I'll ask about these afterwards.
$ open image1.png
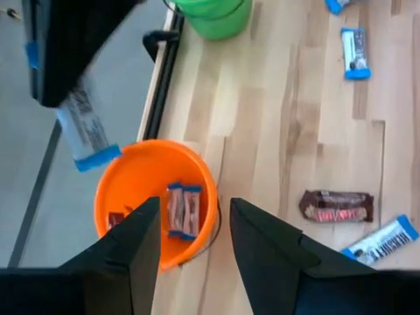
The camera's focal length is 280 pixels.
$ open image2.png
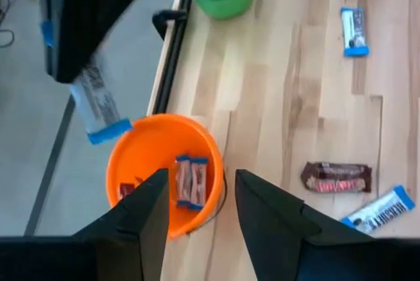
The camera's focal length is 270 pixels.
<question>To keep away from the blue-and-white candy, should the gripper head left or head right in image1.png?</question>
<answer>Right.</answer>
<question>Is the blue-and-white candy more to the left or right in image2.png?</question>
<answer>Left.</answer>
